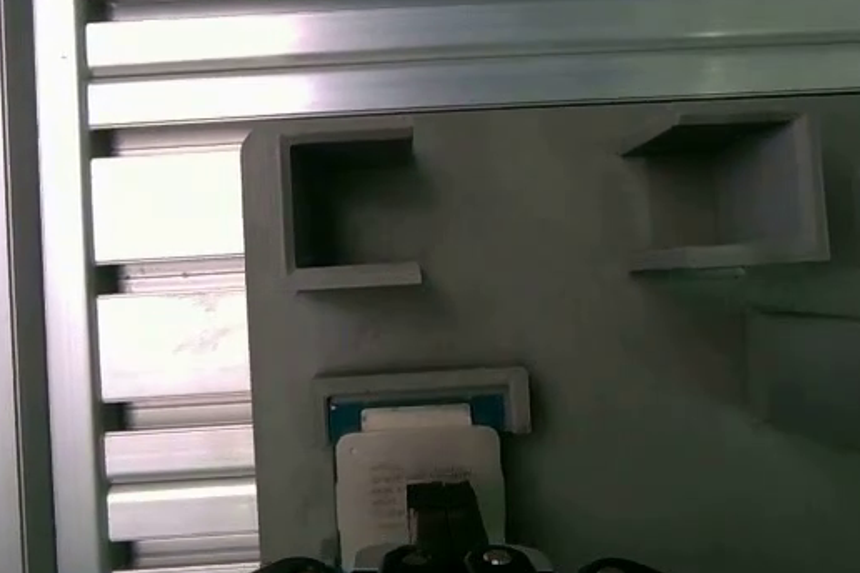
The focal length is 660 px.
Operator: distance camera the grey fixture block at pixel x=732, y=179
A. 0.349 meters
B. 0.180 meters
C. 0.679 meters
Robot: B. 0.180 meters
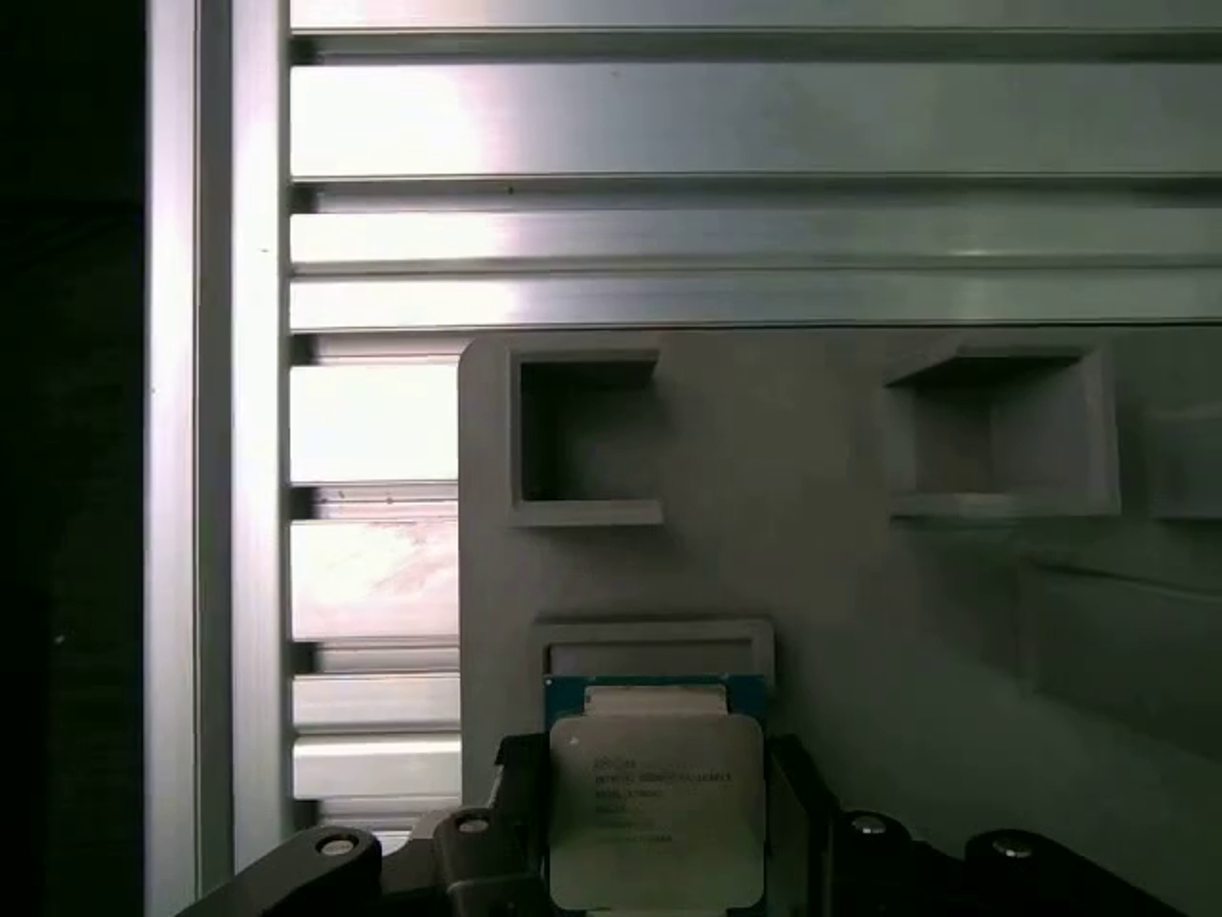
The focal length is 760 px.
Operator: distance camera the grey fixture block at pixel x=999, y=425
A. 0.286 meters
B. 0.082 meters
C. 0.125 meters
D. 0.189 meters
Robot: D. 0.189 meters
